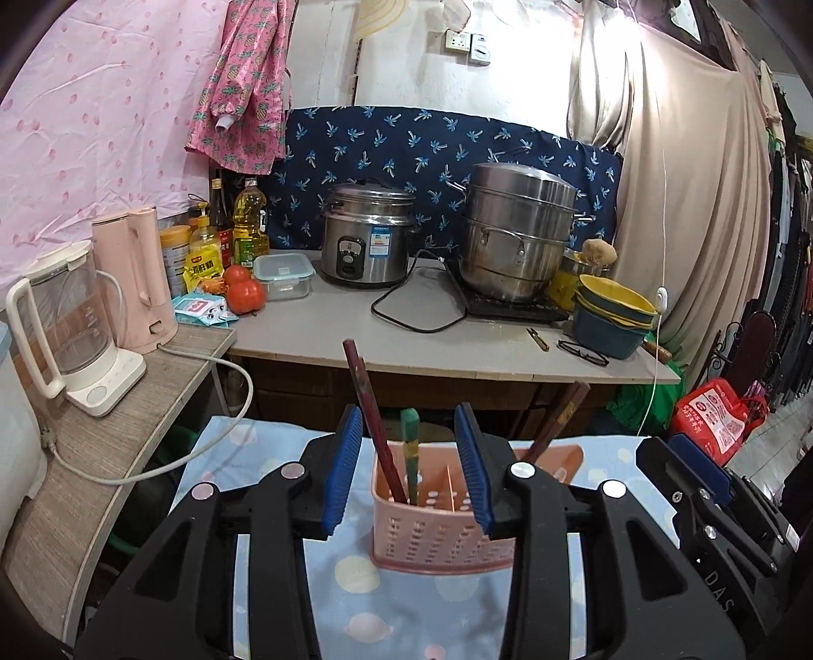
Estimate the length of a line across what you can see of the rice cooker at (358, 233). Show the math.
True span ≈ 21.9 cm
Edge pixels: (324, 232), (410, 236)
Span in the image = √((410 - 324)² + (236 - 232)²) = 86 px
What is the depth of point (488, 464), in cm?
8.3
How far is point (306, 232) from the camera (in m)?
1.035
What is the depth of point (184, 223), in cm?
73.4
